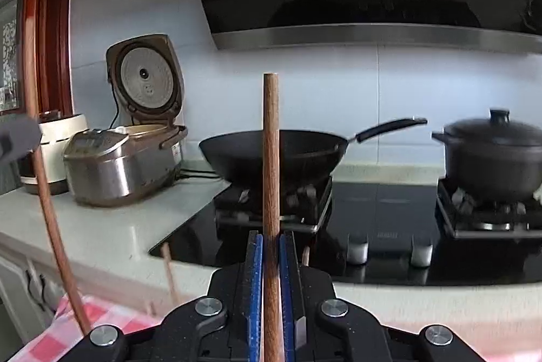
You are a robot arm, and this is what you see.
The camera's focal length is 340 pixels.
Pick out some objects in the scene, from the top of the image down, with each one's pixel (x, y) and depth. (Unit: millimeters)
1. cream kitchen appliance: [57, 130], 862 mm
2. black wok: [306, 157], 569 mm
3. cream kitchen appliance: [123, 165], 761 mm
4. silver rice cooker: [118, 166], 753 mm

